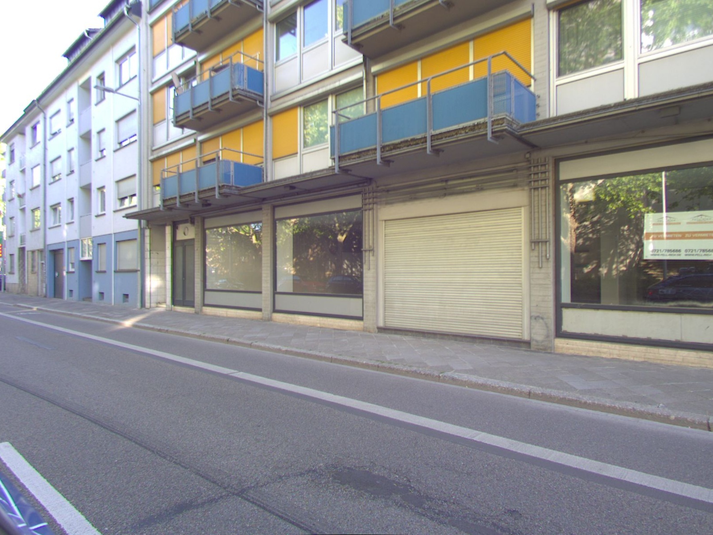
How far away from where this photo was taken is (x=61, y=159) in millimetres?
26648

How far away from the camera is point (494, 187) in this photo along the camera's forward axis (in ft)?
28.2

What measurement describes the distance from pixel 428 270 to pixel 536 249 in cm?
234

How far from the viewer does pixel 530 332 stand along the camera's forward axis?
8.10 metres

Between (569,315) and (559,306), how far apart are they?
232 mm

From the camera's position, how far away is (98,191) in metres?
22.7

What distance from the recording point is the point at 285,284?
13406mm

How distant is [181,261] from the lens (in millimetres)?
16806

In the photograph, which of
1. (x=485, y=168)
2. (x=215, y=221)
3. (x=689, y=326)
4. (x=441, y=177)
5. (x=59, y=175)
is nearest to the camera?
(x=689, y=326)

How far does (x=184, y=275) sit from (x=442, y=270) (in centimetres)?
1089

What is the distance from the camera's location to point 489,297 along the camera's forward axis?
8.66m

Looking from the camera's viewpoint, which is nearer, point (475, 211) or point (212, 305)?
point (475, 211)

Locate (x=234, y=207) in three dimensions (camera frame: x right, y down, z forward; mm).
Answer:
(-3899, -1852, 14149)

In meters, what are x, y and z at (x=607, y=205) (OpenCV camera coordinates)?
(6.71, -1.61, 11.90)

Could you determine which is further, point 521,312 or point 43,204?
point 43,204

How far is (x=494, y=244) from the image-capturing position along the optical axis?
28.2 ft

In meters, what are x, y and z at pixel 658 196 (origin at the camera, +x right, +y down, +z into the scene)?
(7.95, -1.80, 11.71)

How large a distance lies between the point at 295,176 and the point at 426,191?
130 inches

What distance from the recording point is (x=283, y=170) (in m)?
12.9

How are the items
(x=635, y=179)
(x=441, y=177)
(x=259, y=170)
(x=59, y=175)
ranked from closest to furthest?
(x=635, y=179) → (x=441, y=177) → (x=259, y=170) → (x=59, y=175)

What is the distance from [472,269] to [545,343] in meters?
1.94

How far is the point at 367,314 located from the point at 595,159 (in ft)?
18.4
